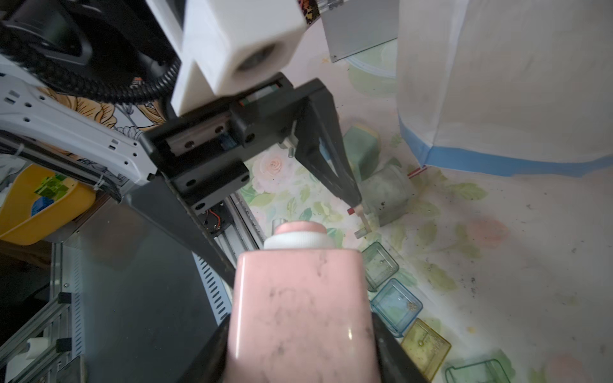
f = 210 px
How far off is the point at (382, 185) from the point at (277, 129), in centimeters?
19.8 cm
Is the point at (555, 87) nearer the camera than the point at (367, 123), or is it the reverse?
the point at (555, 87)
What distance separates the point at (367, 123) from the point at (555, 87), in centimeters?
29.5 cm
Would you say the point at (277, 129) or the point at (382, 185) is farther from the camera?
the point at (382, 185)
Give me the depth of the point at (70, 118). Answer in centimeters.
28.6 cm
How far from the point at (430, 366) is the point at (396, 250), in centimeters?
14.2 cm
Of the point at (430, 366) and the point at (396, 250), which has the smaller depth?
the point at (430, 366)
